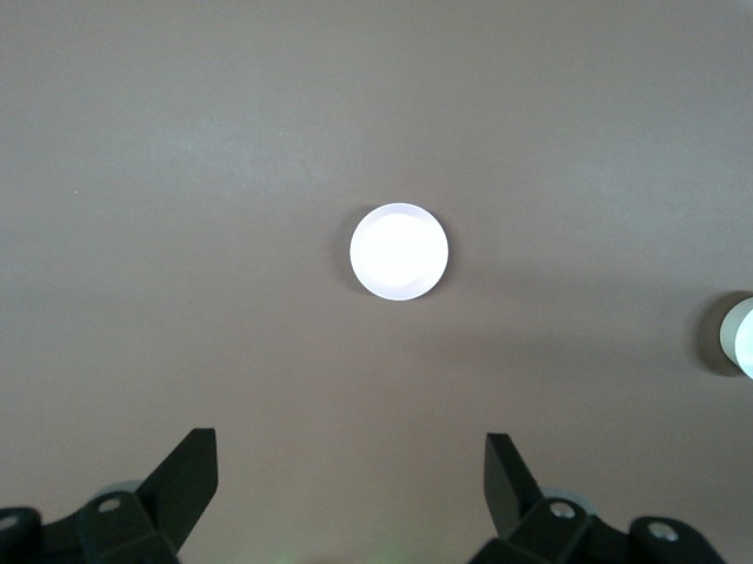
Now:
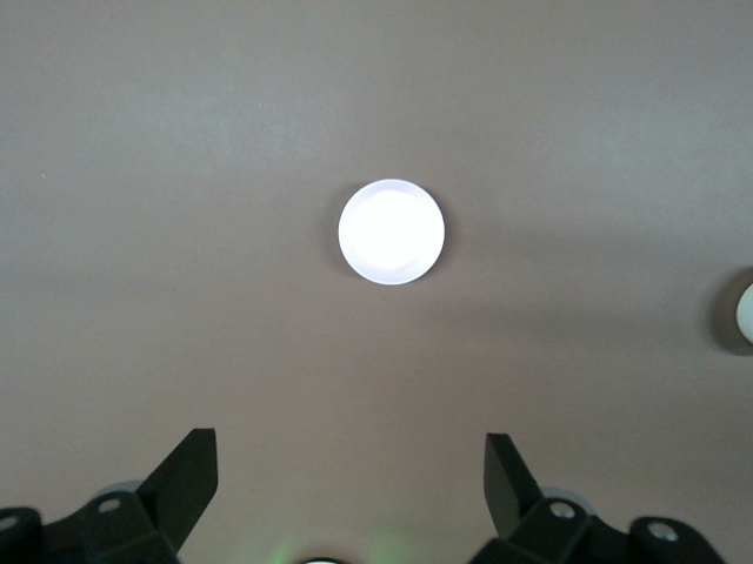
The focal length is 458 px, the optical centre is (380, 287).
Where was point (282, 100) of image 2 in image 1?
[302, 129]
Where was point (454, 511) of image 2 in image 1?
[453, 523]
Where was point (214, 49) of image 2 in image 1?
[242, 83]
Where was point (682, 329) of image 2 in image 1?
[669, 349]
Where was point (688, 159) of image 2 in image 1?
[672, 191]
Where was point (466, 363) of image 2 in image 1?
[466, 378]
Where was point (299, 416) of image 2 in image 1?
[305, 426]
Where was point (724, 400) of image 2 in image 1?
[709, 418]
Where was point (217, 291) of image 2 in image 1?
[232, 304]
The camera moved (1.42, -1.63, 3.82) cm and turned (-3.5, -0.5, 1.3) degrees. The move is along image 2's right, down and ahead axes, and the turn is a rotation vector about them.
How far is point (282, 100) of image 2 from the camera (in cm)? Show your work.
In image 1: (302, 129)
Lens distortion: small
Without the rotation = (302, 129) rotated by (3.5, 0.5, -1.3) degrees = (300, 99)
Shift in x = 300 - 282 = 18 px
Pixels from centre = 300 - 380 = -80 px
Depth = (focal length · move right - pixels from centre · move ahead) / shift = (458 · 1.42 - (-80) · 3.82) / 18 = (650.36 - (-305.6)) / 18 = 955.96 / 18 = 53.1 cm
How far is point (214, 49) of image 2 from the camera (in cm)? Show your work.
In image 1: (242, 83)
Lens distortion: small
Without the rotation = (242, 83) rotated by (3.5, 0.5, -1.3) degrees = (237, 52)
Shift in x = 237 - 214 = 23 px
Pixels from centre = 237 - 380 = -143 px
Depth = (focal length · move right - pixels from centre · move ahead) / shift = (458 · 1.42 - (-143) · 3.82) / 23 = (650.36 - (-546.26)) / 23 = 1196.62 / 23 = 52.0 cm
